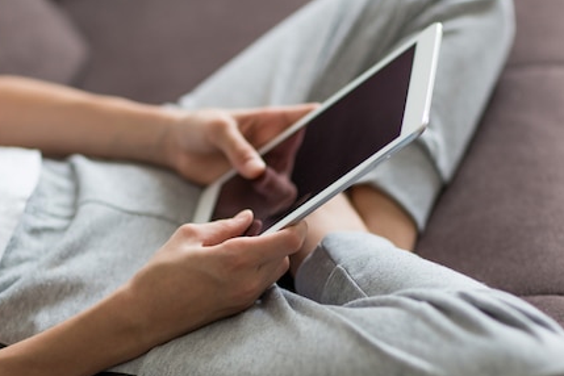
line length the tablet at 333,142 to the point at 416,228 = 0.120 metres
camera-to-point at 84,108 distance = 0.944 metres
the point at 86,193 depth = 0.875 metres
